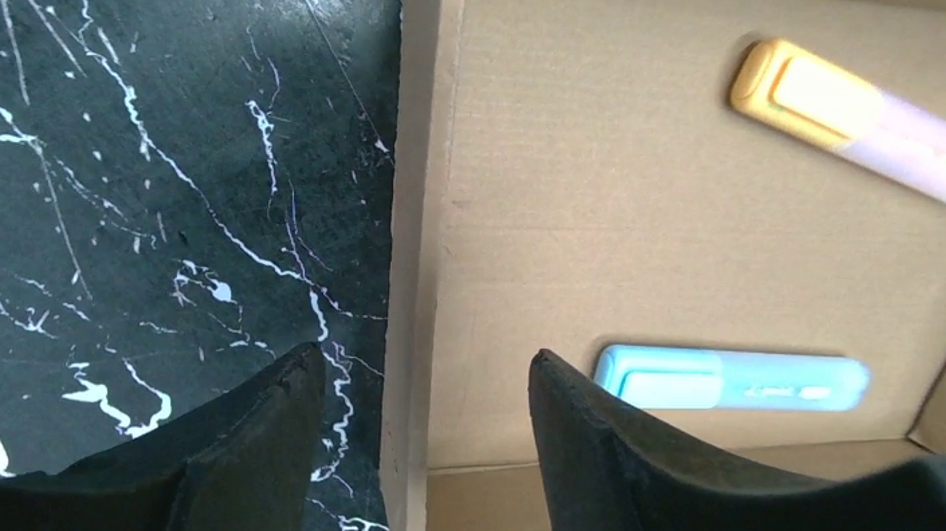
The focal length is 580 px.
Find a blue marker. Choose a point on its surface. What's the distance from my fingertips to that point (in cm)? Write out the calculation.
Where the fingertips would meet: at (424, 357), depth ≈ 14.9 cm
Blue marker: at (730, 377), depth ≈ 21.6 cm
Ahead = object depth - fingertip depth = 21.6 - 14.9 = 6.7 cm
Right of the fingertips ≈ 11.4 cm
Down from the fingertips ≈ 1.6 cm
Total distance = √(ahead² + right² + down²) = √(6.7² + 11.4² + 1.6²) = 13.3 cm
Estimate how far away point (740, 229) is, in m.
0.21
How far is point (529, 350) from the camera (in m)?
0.21
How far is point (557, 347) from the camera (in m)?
0.22
